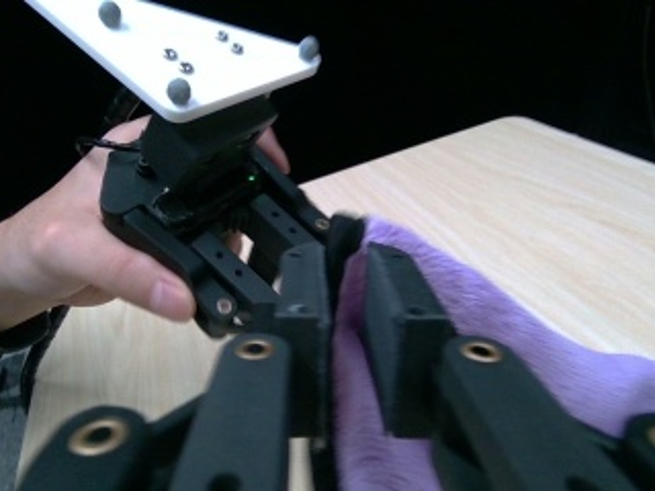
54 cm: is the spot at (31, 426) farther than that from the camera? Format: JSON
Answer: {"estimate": false}
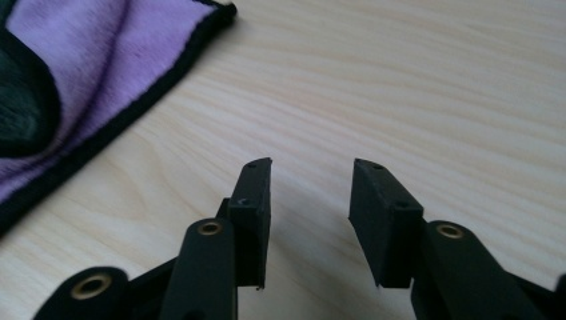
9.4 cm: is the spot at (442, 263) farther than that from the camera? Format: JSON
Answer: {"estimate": false}
